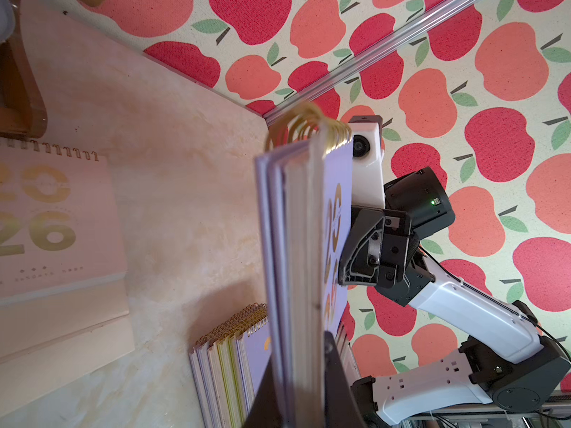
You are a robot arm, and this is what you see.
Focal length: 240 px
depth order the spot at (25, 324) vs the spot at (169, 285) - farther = spot at (169, 285)
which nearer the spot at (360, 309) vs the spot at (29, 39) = spot at (29, 39)
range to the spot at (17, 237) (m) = 0.217
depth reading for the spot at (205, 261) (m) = 0.399
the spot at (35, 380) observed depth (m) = 0.208
